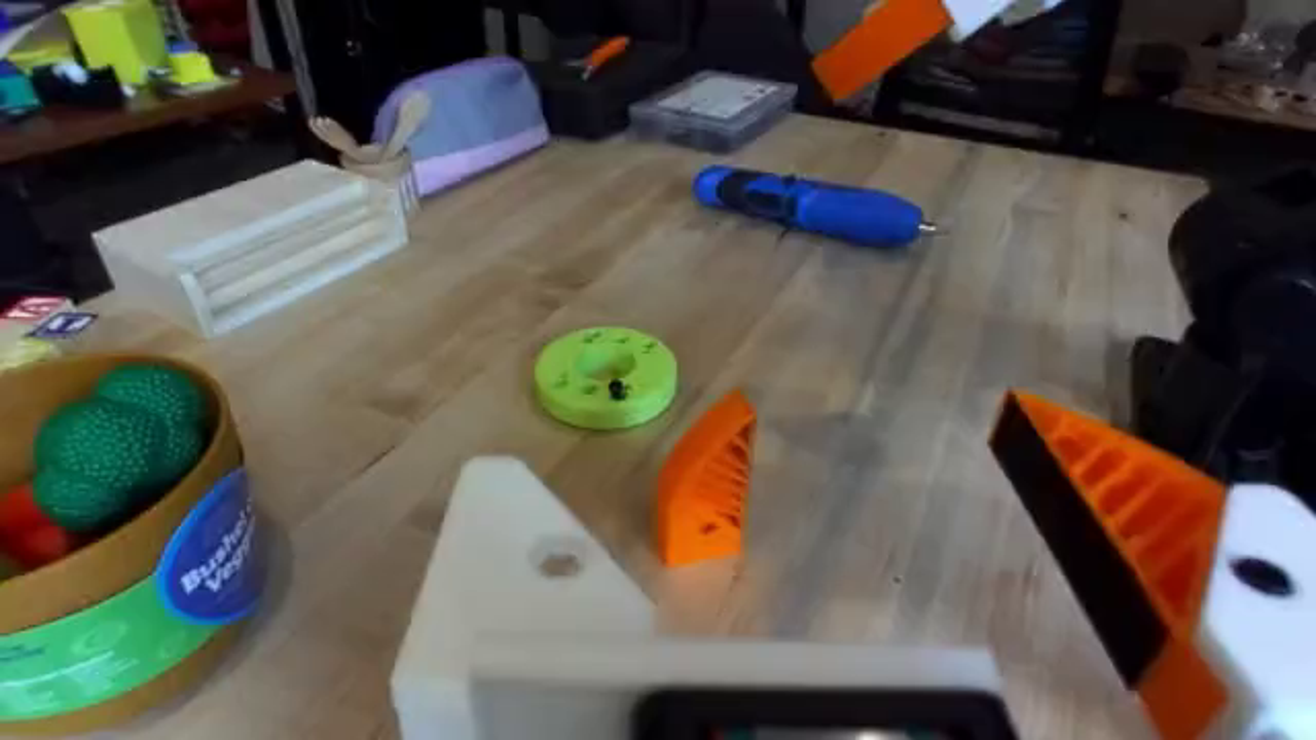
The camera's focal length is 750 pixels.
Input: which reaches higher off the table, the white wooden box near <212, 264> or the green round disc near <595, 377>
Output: the white wooden box
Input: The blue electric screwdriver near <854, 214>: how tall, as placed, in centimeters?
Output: about 4.0 cm
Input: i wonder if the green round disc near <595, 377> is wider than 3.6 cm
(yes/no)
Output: yes
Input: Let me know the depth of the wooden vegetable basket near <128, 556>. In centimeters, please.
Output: about 25.3 cm
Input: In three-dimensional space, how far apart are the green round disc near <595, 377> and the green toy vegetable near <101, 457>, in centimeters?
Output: about 26.5 cm
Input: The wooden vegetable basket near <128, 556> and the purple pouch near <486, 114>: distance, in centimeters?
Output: about 59.5 cm
